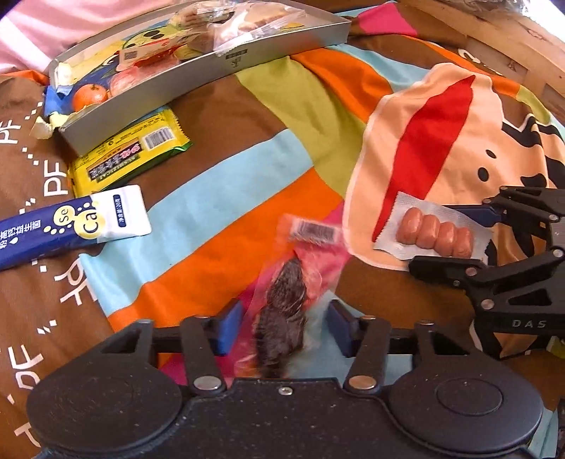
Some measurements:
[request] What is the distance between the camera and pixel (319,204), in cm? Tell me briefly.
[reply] In this image, the depth of pixel (319,204) is roughly 20.4 centimetres.
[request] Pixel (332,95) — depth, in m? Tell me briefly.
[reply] Along the camera's viewing axis, pixel (332,95) is 0.235 metres out.
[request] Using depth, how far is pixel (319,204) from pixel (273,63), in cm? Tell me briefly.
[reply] A straight line from pixel (319,204) to pixel (273,63) would be 16.2 centimetres long.
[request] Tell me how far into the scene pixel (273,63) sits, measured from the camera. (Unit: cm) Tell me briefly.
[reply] Pixel (273,63) is at a depth of 22.7 centimetres.
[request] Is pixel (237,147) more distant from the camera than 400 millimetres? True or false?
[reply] false
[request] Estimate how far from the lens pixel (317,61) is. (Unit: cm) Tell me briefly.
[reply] In this image, the depth of pixel (317,61) is roughly 24.2 centimetres.
